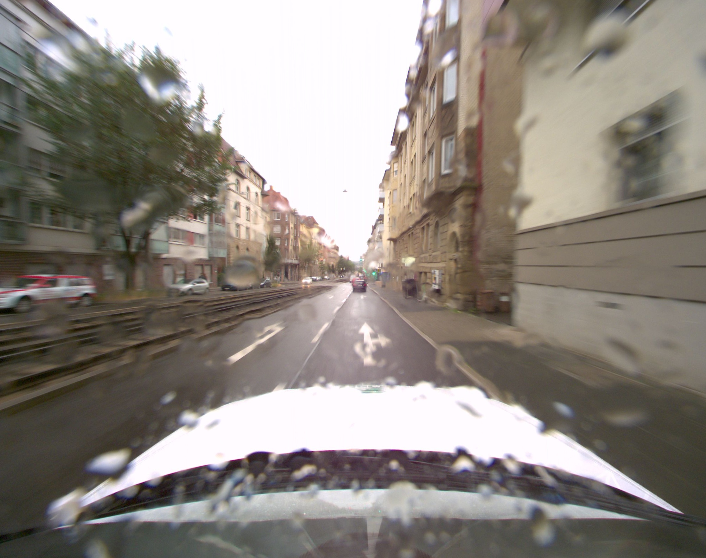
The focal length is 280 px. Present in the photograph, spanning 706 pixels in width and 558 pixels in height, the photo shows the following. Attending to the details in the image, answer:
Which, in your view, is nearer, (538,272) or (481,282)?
(538,272)

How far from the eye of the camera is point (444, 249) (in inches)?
571

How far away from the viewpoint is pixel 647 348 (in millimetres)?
3978

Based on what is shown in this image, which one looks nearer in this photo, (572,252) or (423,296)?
(572,252)

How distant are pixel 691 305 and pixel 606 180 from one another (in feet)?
8.23

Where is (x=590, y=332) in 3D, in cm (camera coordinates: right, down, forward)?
(428, 94, 499)

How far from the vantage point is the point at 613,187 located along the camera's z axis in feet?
15.8

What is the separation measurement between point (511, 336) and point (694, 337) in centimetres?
340

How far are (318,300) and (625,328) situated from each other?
51.4 ft

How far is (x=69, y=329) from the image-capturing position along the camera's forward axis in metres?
7.64

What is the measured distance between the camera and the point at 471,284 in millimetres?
11890

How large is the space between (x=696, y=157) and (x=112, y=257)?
2867 centimetres

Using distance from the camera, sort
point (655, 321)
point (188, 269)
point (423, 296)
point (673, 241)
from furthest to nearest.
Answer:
point (188, 269), point (423, 296), point (655, 321), point (673, 241)

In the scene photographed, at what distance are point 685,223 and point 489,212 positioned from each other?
28.5ft

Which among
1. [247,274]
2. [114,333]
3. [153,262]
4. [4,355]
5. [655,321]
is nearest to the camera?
[655,321]

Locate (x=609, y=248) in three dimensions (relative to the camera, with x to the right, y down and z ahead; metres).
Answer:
(4.25, -0.49, 4.58)

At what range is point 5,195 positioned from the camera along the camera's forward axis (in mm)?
15197

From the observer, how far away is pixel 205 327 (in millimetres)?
8447

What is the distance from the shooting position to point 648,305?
398 centimetres

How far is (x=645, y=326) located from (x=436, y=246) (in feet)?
43.1

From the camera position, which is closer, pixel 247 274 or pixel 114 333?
pixel 114 333

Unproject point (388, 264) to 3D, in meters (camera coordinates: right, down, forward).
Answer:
(5.72, -2.26, 45.46)

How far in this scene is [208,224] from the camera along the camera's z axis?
3440cm
